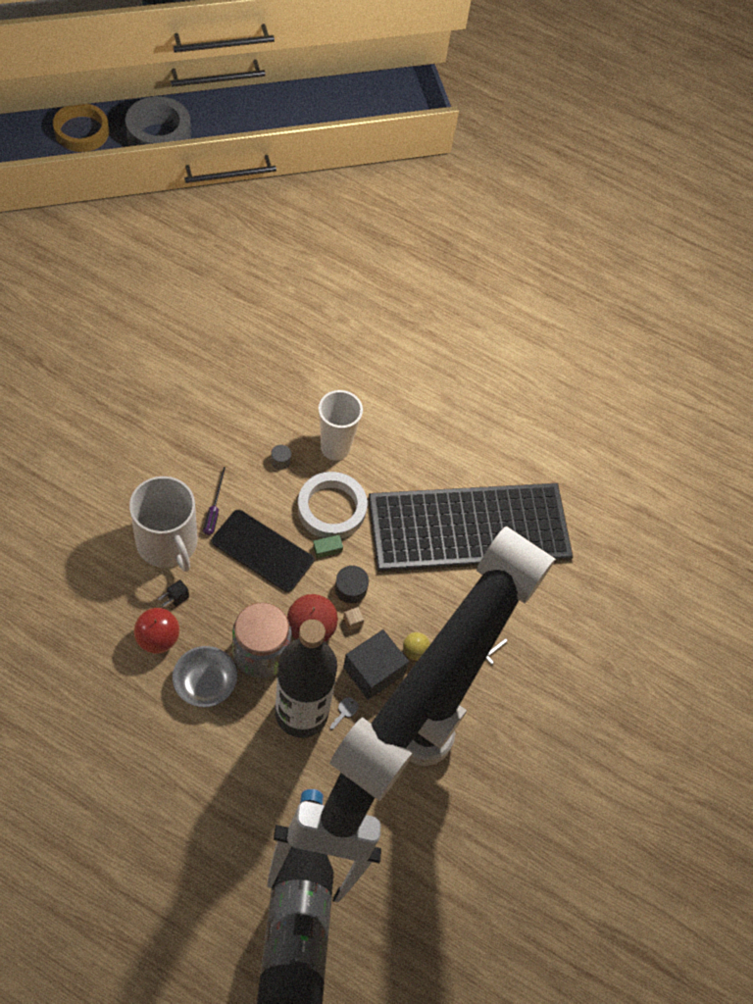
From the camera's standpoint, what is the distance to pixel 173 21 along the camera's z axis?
1891 mm

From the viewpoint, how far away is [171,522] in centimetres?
186.6

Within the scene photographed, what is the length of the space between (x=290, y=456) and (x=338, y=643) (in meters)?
0.309

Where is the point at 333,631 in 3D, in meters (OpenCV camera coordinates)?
(-0.061, 0.185, 1.770)

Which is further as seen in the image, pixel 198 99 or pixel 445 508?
pixel 198 99

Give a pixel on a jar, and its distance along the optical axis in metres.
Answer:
[260, 639], 1.692 metres

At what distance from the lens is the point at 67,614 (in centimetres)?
178.6

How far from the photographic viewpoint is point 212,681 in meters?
1.754

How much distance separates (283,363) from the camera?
2.025 meters

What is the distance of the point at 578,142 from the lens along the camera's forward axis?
232.1 centimetres

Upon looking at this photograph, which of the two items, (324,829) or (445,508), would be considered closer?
(324,829)

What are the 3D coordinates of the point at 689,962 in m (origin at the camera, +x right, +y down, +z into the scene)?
(0.414, 0.608, 1.639)

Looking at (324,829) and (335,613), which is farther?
(335,613)

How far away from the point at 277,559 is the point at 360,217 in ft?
2.256

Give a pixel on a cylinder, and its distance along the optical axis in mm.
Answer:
(351, 584), 1817 mm

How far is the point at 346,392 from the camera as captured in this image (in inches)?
73.73

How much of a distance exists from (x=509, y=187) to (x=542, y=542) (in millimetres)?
725

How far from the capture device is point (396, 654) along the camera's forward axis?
1746mm

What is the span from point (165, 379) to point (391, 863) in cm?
83.5
